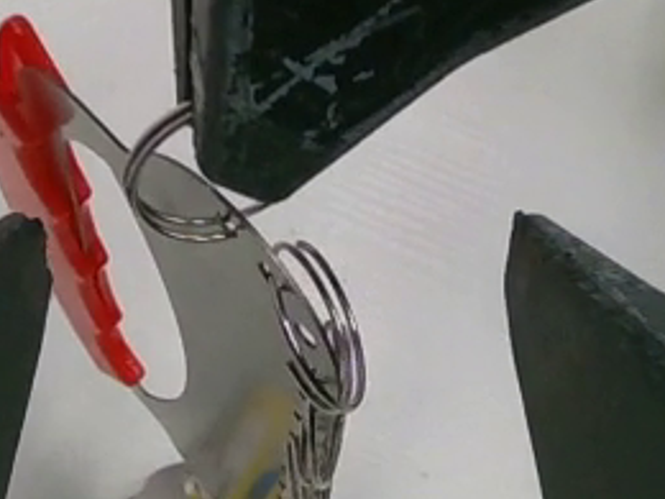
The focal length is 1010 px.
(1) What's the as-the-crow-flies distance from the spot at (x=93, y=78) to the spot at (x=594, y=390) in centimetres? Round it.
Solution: The estimated distance from the spot at (x=594, y=390) to the spot at (x=93, y=78) is 28 centimeters.
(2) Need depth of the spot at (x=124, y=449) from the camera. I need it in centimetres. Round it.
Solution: In camera coordinates, the spot at (x=124, y=449) has a depth of 30 centimeters.
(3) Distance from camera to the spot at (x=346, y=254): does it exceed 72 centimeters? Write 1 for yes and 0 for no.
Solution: 0
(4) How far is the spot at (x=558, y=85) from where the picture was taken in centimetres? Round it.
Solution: The spot at (x=558, y=85) appears at a camera distance of 39 centimeters.
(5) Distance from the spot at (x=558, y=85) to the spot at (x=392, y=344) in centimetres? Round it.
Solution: As the crow flies, the spot at (x=392, y=344) to the spot at (x=558, y=85) is 13 centimeters.
